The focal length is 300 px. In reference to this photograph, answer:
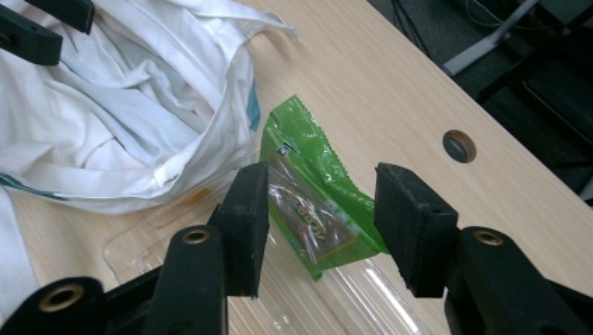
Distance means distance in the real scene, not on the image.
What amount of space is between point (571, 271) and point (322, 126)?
339mm

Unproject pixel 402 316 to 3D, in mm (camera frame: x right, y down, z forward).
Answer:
(107, 148, 301)

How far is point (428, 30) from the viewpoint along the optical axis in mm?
1398

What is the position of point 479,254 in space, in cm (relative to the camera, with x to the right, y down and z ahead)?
(3.9, 1.8, 6.3)

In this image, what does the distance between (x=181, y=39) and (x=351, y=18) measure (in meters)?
0.267

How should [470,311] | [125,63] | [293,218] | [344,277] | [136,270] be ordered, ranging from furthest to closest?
[125,63] → [344,277] → [136,270] → [293,218] → [470,311]

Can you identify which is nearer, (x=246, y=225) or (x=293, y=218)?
(x=246, y=225)

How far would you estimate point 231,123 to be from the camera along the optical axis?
0.801 ft

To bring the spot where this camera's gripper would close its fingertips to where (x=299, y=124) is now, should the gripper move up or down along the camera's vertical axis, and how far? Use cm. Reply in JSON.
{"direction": "up", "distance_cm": 3.6}

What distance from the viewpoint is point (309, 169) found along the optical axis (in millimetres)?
192

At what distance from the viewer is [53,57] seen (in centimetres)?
17.7

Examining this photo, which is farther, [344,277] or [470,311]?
[344,277]

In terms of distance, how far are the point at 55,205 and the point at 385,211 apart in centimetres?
31.7

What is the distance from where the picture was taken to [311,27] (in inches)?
16.93

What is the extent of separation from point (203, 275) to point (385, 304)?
29.2 cm

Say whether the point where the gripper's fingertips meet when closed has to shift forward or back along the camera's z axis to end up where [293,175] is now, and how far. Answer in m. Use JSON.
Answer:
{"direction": "forward", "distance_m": 0.090}

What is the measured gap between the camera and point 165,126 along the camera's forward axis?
1.036 ft

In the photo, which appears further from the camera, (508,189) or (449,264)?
(508,189)

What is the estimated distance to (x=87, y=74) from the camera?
0.318 meters

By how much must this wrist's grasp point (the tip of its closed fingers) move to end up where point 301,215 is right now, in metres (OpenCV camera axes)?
(-0.004, 0.029, 0.124)

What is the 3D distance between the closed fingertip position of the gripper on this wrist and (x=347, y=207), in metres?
0.074

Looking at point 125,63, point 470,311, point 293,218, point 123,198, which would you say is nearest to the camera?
point 470,311

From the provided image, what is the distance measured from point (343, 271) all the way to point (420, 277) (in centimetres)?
24.3

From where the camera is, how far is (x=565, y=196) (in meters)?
0.397

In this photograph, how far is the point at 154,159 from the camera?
0.298m

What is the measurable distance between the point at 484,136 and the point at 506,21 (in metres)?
1.236

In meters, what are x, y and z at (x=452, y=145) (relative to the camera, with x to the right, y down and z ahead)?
(0.207, -0.030, 0.397)
